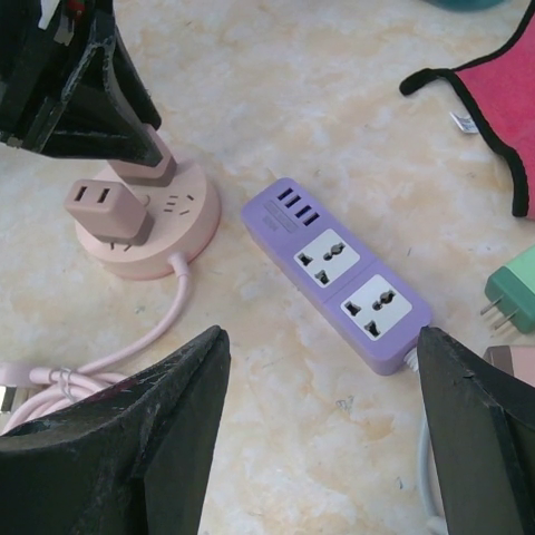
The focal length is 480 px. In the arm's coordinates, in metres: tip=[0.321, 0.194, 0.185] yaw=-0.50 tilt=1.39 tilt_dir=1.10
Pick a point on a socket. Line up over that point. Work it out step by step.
Socket: at (294, 229)
Where the gripper would land: (362, 440)
Error right in the picture ≈ -0.043 m
Error up in the picture ≈ 0.137 m
Picture right, in the arm's axes = (cos(yaw), sin(yaw)) = (cos(-0.50), sin(-0.50)) = (0.878, -0.479)
Picture up, in the arm's axes = (-sin(yaw), cos(yaw)) = (0.479, 0.878)
Move = error right × picture right + error up × picture up = -0.043 × (0.878, -0.479) + 0.137 × (0.479, 0.878) = (0.028, 0.141) m
New position = tip + move = (0.321, 0.194) + (0.028, 0.141) = (0.349, 0.335) m
Length of the move = √(0.028² + 0.141²) = 0.144 m
Lined up before moving (within 0.02 m)? 0.144 ≥ 0.02, so no
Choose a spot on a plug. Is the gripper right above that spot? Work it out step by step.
Plug: at (534, 284)
Where the gripper would land: (362, 440)
Error right in the picture ≈ 0.111 m
Error up in the picture ≈ 0.085 m
Picture right, in the arm's axes = (cos(yaw), sin(yaw)) = (cos(-0.50), sin(-0.50)) = (0.878, -0.479)
Picture up, in the arm's axes = (-sin(yaw), cos(yaw)) = (0.479, 0.878)
Move = error right × picture right + error up × picture up = 0.111 × (0.878, -0.479) + 0.085 × (0.479, 0.878) = (0.138, 0.021) m
New position = tip + move = (0.321, 0.194) + (0.138, 0.021) = (0.459, 0.215) m
Length of the move = √(0.138² + 0.021²) = 0.140 m
Lined up (within 0.02 m)? 0.140 ≥ 0.02, so no
